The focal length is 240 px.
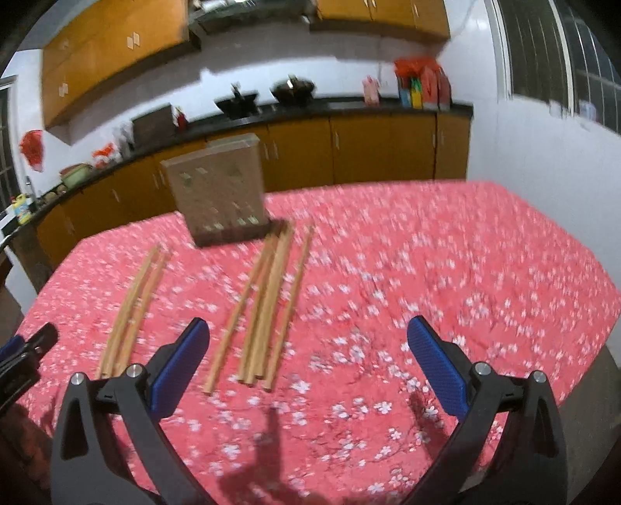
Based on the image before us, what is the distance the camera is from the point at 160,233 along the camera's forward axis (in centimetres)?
40.9

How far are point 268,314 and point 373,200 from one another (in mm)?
303

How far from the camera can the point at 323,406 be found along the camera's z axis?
151 millimetres

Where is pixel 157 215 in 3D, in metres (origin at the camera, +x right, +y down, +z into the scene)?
(-1.073, -0.264, 1.421)

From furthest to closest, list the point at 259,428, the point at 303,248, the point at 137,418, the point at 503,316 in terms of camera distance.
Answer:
the point at 303,248 → the point at 503,316 → the point at 259,428 → the point at 137,418

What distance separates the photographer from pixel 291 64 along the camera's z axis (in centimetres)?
146.6

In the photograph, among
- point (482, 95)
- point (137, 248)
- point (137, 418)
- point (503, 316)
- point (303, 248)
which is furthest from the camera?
point (482, 95)

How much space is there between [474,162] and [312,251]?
6.354 ft

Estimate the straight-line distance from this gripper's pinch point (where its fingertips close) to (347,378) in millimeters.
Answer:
79

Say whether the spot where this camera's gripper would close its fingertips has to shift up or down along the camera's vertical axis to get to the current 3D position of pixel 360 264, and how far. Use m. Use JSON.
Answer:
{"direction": "up", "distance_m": 0.023}

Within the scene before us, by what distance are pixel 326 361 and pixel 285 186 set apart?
1.42 meters

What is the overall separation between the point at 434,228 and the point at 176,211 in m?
1.59

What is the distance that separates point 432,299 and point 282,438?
0.632ft

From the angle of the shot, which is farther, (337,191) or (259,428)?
(337,191)

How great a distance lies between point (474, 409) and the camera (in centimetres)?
4.5

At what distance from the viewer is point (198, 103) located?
4.958ft

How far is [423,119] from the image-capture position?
134.4 cm

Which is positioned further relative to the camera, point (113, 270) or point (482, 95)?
point (482, 95)

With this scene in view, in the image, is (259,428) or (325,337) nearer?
(259,428)

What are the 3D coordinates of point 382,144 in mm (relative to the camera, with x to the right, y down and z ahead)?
(484, -726, 1423)

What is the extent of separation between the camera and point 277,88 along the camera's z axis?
1.33 meters

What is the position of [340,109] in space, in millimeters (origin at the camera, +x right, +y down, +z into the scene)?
(190, -881, 1264)

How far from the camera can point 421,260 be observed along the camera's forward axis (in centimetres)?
27.5

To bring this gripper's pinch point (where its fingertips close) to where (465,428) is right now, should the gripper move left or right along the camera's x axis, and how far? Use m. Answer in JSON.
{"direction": "right", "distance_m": 0.040}

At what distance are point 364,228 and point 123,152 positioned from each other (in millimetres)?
2217

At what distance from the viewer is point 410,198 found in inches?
17.05

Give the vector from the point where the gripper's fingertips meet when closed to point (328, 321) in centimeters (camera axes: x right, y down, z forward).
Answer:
(1.7, 2.7, 8.9)
